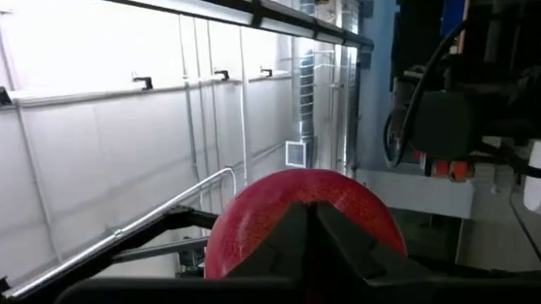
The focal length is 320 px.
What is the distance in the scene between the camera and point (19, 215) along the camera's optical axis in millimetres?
1685

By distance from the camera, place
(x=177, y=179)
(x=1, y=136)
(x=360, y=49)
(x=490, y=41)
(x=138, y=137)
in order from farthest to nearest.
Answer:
(x=360, y=49) > (x=490, y=41) > (x=177, y=179) > (x=138, y=137) > (x=1, y=136)

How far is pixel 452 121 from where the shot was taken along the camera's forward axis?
0.26m

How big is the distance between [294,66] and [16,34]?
2.87 metres

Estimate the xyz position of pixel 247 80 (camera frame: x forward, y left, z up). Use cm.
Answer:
(327.4, 23.9, 74.1)

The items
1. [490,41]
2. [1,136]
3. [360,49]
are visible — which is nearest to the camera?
[1,136]

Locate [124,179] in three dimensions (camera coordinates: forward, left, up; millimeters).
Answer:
(2250, 1038, -195)

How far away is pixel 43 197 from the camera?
1.79 meters

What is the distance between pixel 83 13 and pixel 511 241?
186.40 inches

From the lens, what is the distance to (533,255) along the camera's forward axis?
3.08 meters

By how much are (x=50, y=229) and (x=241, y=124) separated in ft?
6.51

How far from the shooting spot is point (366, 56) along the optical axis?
4.85 meters

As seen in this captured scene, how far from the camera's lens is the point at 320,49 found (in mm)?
4259

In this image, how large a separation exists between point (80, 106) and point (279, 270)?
2.20m

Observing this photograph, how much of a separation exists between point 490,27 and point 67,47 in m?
3.95

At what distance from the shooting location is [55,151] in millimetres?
1819

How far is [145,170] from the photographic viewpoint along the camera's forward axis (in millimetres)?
2404

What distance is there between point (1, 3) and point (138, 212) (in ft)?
4.83

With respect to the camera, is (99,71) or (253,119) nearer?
(99,71)

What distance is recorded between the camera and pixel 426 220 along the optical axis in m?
5.49

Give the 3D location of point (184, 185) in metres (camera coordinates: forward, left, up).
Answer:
(2.781, 0.761, -0.292)

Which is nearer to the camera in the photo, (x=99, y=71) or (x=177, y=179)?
(x=99, y=71)
